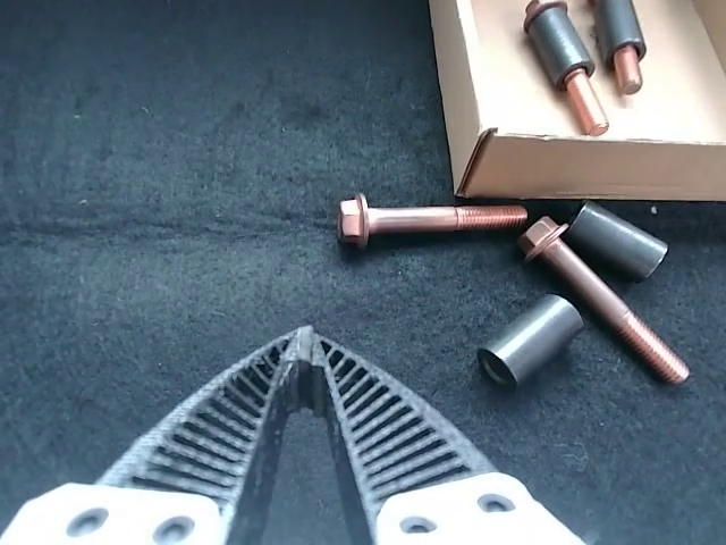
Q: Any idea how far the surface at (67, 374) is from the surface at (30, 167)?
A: About 3.2 in
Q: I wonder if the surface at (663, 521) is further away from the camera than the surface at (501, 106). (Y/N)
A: N
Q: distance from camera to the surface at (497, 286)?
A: About 7.4 in
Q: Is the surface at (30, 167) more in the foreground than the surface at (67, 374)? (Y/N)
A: N
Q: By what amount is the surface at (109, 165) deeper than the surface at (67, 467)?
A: About 1.7 in
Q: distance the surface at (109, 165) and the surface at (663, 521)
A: About 8.9 in
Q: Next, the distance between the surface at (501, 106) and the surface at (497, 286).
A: About 3.3 in
